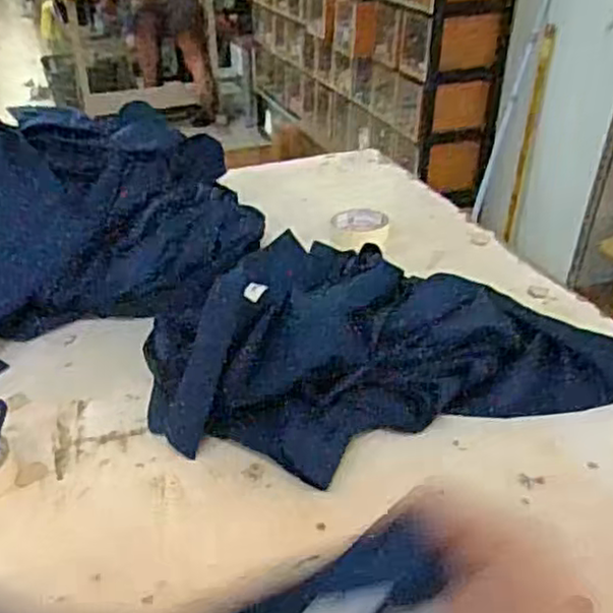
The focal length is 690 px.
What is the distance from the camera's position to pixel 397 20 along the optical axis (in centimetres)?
242.3

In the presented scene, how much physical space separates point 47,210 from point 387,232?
456mm

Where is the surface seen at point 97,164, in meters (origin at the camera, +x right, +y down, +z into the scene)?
(-0.282, -0.175, 0.981)

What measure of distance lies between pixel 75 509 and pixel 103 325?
30.8 centimetres

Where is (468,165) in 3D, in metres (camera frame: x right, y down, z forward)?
(0.513, -0.414, 2.474)

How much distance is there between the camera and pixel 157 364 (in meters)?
0.69

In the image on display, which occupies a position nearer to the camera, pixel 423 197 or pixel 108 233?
pixel 108 233

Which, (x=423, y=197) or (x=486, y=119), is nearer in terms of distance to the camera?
(x=423, y=197)

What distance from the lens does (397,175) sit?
1.22 meters

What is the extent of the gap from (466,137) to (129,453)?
80.27 inches

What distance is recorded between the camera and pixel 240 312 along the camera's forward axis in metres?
0.66

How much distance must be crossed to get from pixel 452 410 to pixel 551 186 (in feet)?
5.17

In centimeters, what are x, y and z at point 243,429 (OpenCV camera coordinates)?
(-5.9, 11.7, 63.0)

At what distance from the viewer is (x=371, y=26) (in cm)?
259.8

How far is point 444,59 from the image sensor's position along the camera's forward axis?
7.621ft

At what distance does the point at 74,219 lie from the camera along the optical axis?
2.896ft

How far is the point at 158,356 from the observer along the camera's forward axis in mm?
684

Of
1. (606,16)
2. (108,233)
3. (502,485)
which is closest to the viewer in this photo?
(502,485)

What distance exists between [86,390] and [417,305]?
352 millimetres

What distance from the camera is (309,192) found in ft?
3.83

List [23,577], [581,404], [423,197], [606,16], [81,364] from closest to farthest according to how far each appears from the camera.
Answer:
[23,577] < [581,404] < [81,364] < [423,197] < [606,16]

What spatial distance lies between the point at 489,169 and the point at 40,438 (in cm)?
195.6

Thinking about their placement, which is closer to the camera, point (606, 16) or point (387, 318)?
point (387, 318)
